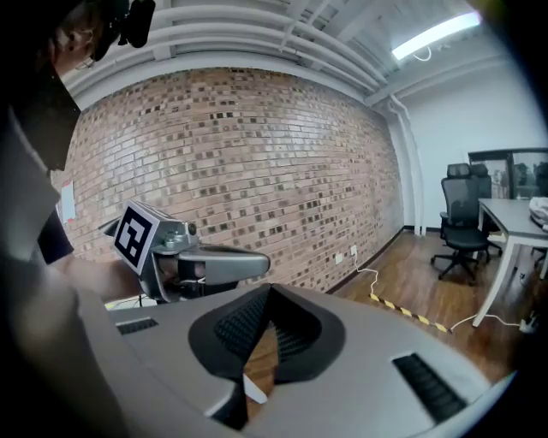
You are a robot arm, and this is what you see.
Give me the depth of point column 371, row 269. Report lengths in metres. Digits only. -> 1.4
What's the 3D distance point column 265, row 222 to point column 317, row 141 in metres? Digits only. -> 0.9
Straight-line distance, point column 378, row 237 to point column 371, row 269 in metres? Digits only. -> 0.5
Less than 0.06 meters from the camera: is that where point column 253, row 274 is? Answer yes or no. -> No.
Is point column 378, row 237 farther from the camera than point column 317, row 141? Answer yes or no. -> Yes.
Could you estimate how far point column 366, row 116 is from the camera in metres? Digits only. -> 1.4
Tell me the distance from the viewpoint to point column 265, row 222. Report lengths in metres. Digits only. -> 0.9
